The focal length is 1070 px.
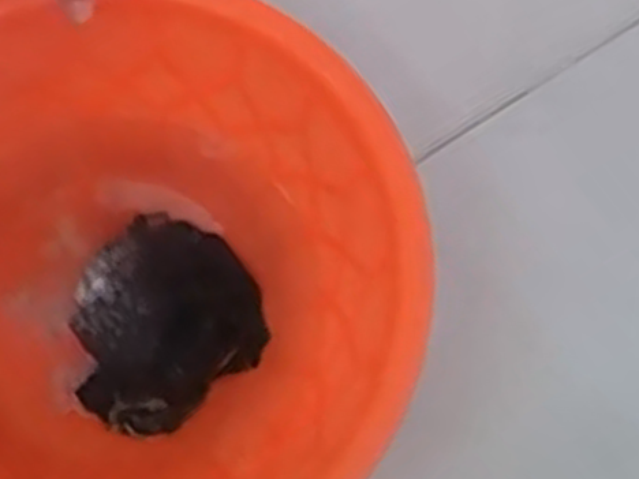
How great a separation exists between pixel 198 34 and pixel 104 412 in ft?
0.790

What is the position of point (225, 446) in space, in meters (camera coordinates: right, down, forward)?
(-0.058, 0.129, 0.675)

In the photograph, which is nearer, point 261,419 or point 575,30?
point 261,419

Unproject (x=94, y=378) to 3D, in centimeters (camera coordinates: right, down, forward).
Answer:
(-13.7, 8.5, 66.4)

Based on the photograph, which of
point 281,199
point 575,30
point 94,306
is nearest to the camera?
point 94,306

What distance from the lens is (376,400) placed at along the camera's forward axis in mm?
562

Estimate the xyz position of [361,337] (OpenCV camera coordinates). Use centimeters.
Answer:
(2.5, 5.9, 64.7)

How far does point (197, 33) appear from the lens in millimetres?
658

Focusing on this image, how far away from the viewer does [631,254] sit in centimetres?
80.0

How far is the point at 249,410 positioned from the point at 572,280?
0.881 ft

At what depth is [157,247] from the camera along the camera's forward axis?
0.678m

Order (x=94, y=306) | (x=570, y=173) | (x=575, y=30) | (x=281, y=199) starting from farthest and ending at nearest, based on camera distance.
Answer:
1. (x=575, y=30)
2. (x=570, y=173)
3. (x=281, y=199)
4. (x=94, y=306)

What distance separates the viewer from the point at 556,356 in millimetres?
772

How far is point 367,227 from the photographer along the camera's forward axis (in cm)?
63.8

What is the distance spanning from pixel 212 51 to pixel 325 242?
0.143 metres

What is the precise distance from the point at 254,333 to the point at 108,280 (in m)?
0.104

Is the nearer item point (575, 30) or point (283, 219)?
point (283, 219)

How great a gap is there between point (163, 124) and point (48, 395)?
0.640 ft

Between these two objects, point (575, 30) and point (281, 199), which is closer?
point (281, 199)

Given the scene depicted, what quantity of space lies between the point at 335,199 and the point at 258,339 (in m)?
0.100

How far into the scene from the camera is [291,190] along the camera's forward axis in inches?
28.16

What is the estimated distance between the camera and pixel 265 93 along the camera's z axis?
67.5 centimetres

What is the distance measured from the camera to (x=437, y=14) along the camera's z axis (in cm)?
103.2
